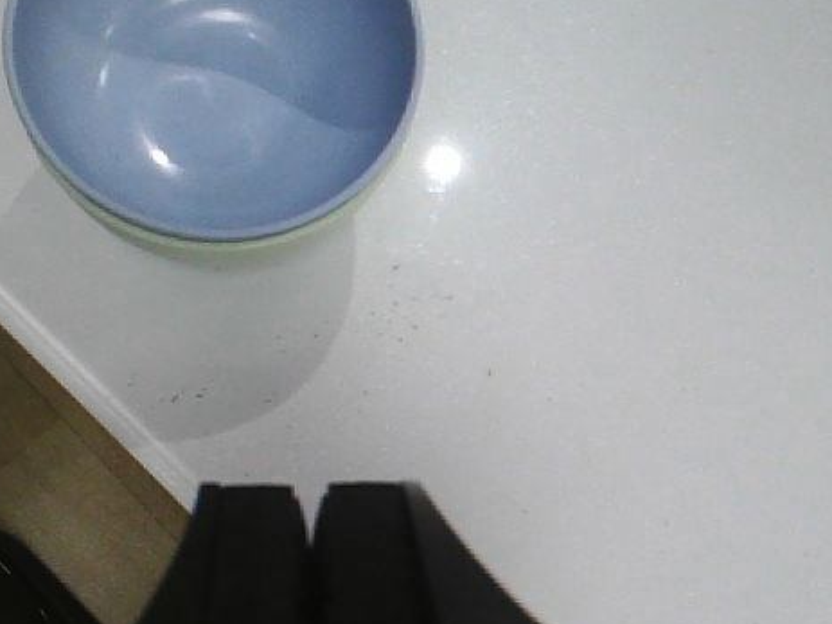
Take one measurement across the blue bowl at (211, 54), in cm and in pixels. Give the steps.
Actual span ~ 13.3 cm
Opposite edges: (6, 71), (417, 71)
Apparent span = 417 - 6 = 411 px
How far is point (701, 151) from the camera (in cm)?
37.1
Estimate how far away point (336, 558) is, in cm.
9.8
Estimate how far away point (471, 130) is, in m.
0.37
